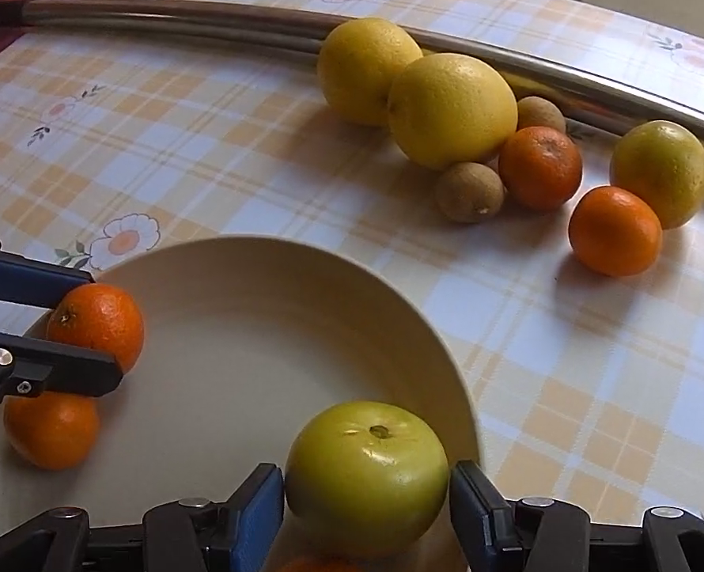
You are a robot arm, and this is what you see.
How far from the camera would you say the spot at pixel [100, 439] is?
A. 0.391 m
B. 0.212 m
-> B
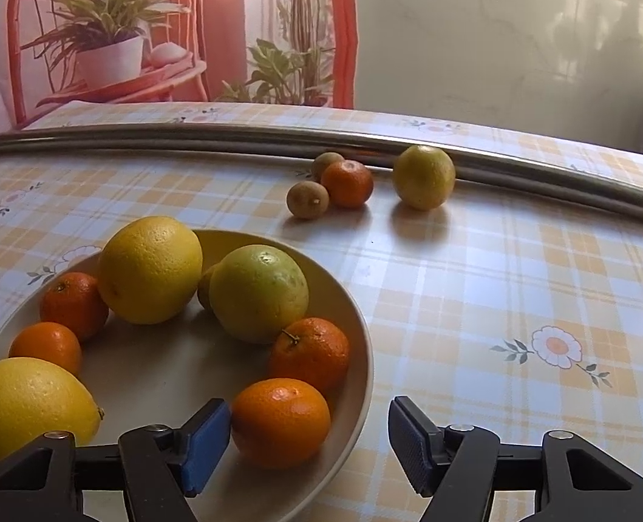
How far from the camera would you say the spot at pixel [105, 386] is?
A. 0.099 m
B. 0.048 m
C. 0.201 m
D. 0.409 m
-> C
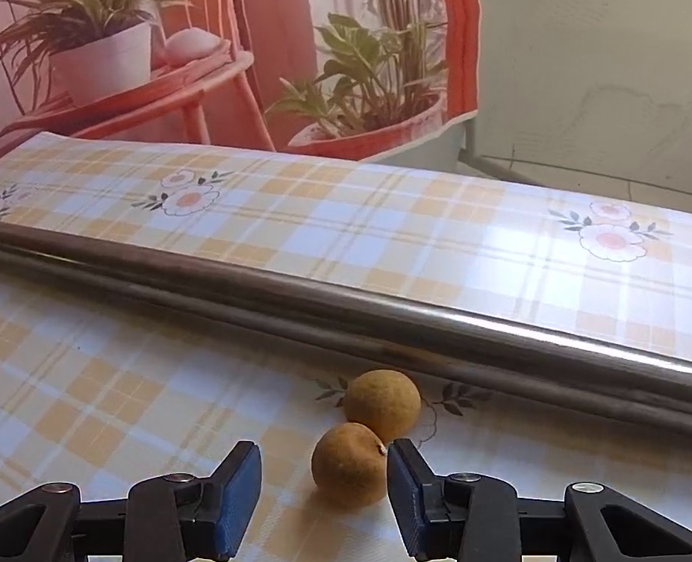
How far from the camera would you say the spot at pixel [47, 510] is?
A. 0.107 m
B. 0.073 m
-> B
